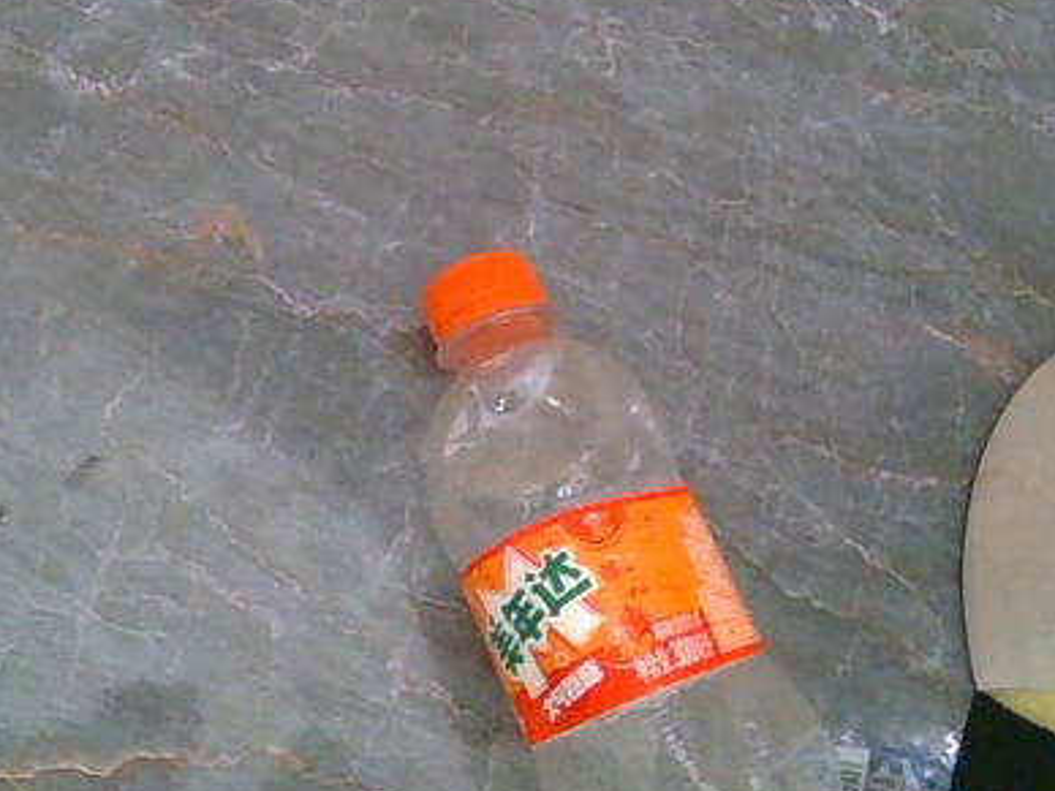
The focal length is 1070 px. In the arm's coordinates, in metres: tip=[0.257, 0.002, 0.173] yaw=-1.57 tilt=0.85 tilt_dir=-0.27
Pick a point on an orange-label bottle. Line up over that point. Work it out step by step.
Orange-label bottle: pixel (610, 602)
Going straight down, the gripper lands at: (223, 752)
Error right in the image ≈ 0.071 m
Error up in the image ≈ 0.029 m
Image right, in the arm's axes = (cos(yaw), sin(yaw)) = (cos(-1.57), sin(-1.57)) = (0.001, -1.000)
Image up, in the arm's axes = (-sin(yaw), cos(yaw)) = (1.000, 0.001)
Move = error right × image right + error up × image up = 0.071 × (0.001, -1.000) + 0.029 × (1.000, 0.001) = (0.029, -0.071) m
New position = tip + move = (0.257, 0.002) + (0.029, -0.071) = (0.286, -0.069) m
Distance to move = √(0.029² + (-0.071)²) = 0.077 m
Lined up to begin with (within 0.02 m)? 0.077 ≥ 0.02, so no
